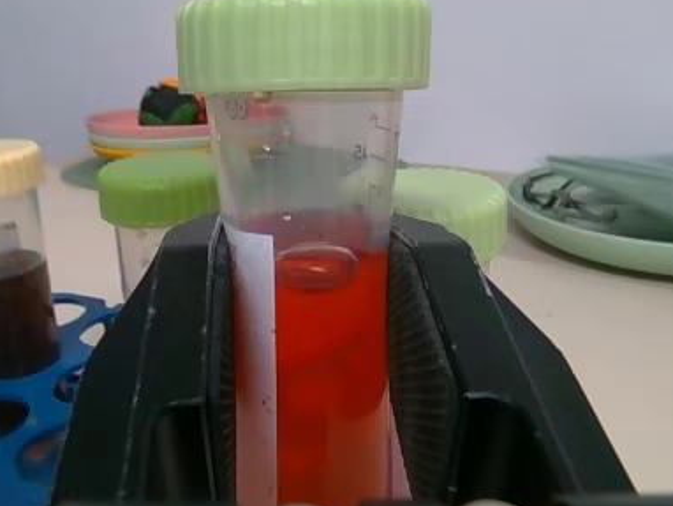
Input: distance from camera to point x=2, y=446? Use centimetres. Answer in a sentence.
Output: Point x=2, y=446 is at a depth of 17.5 cm.
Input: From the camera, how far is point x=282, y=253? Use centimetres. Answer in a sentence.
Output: In this image, the depth of point x=282, y=253 is roughly 8.5 cm.
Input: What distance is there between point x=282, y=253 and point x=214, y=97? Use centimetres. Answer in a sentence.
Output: As the crow flies, point x=282, y=253 to point x=214, y=97 is 2.1 cm.
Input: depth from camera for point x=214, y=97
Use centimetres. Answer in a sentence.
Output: The z-distance from the camera to point x=214, y=97 is 8.3 cm.
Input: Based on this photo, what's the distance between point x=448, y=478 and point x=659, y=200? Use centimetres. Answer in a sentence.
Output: The distance from point x=448, y=478 to point x=659, y=200 is 36.9 cm.
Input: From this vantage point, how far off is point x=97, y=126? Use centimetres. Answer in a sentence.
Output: The depth at point x=97, y=126 is 64.7 cm.
